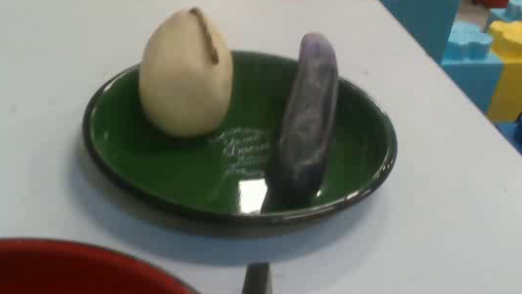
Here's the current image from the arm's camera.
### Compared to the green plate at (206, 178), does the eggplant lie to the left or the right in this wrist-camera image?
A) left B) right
B) right

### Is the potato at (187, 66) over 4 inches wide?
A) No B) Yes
A) No

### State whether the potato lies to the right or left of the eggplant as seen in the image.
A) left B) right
A) left

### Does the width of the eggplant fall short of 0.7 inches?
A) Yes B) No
B) No

